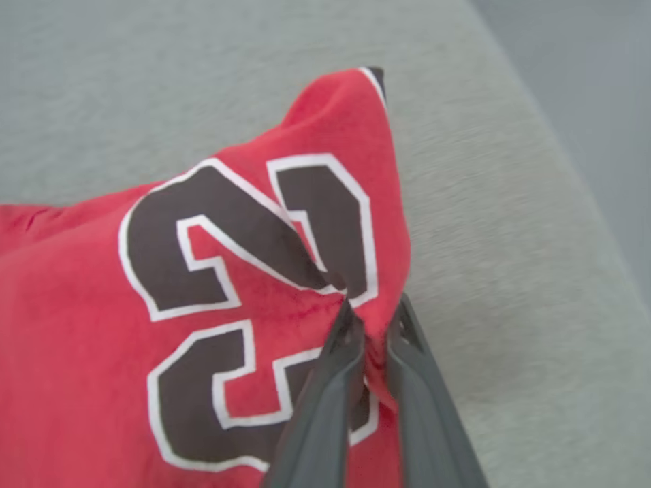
The estimated depth of point x=406, y=78 from the camera is 0.207 m.
The distance of point x=216, y=87 from point x=24, y=233 is about 0.128 m.
Point x=24, y=233 has a depth from the camera of 0.184 m.
Seen from the camera, point x=148, y=41 lies at a depth of 0.230 m.
Of the two, point x=172, y=161 and point x=18, y=33, the farther is point x=18, y=33.
